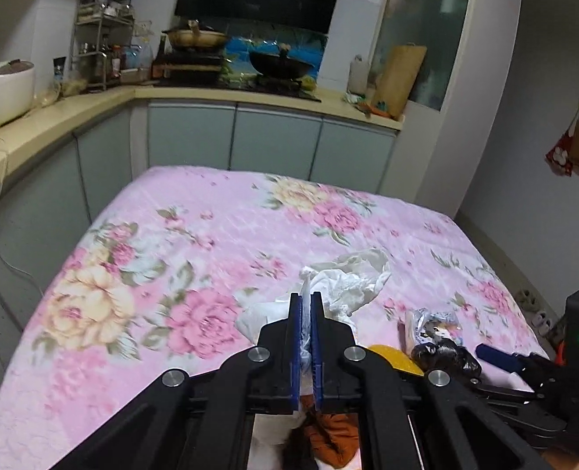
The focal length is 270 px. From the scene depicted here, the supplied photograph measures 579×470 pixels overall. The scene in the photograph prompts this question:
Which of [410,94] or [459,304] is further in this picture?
[410,94]

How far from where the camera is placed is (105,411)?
0.138m

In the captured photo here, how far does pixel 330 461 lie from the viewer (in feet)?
0.467

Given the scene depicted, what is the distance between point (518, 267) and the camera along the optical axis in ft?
5.271

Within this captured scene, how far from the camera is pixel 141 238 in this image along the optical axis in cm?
29.9

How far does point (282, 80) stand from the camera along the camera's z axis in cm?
117.6

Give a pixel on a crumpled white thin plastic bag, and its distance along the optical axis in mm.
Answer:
[345,283], 132 mm

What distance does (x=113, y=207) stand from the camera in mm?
338

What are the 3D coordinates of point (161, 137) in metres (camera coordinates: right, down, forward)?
(-0.531, -0.401, 0.974)

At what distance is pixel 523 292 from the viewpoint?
4.497 feet

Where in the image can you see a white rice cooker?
[0,93]

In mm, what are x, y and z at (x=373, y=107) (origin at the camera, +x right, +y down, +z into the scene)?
(409, -631, 1180)

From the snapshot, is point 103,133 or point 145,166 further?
point 145,166

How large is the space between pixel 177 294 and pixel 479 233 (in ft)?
8.444

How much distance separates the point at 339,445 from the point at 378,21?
189.6 cm

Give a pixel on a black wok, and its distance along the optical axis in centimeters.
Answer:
(282, 62), 100.8 centimeters

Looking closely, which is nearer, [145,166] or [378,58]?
[145,166]

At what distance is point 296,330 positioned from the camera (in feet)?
0.299

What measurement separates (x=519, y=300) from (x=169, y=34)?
263.8 centimetres

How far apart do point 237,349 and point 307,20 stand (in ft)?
5.124
